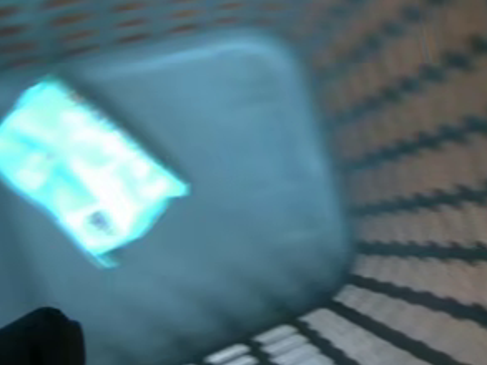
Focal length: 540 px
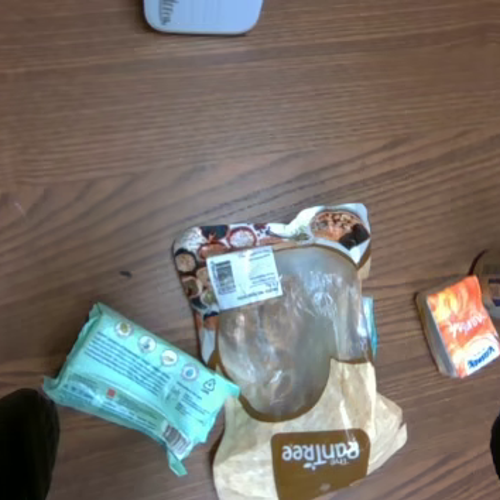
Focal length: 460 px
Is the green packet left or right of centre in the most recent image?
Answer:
left
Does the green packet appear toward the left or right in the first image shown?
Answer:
left
